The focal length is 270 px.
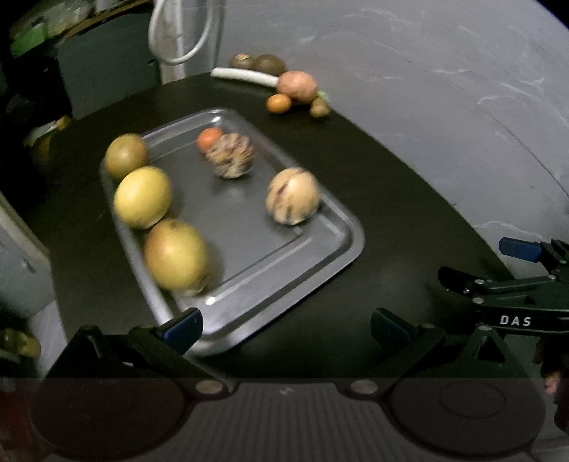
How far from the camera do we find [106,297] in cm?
20.0

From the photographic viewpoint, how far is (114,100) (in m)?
0.795

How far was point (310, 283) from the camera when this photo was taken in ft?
0.717

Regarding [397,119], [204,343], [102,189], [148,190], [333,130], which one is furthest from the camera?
[333,130]

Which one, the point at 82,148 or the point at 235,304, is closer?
the point at 235,304

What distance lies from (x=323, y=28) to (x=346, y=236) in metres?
0.358

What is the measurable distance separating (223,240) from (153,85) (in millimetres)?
1053

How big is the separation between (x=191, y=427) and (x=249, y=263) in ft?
0.649

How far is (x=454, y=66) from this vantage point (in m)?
0.217

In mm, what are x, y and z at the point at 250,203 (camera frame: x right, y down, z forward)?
(-41, -45, 275)

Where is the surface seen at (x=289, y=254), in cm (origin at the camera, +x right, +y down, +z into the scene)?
(0.0, 0.8, 24.8)

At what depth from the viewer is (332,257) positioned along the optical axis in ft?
0.805

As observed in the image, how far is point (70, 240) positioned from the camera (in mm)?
223

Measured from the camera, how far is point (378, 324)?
13.0cm

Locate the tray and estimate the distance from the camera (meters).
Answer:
[331, 248], 0.257 meters

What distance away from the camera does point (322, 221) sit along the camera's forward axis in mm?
273

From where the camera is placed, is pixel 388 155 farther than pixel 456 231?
Yes

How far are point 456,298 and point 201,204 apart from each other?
0.294 m
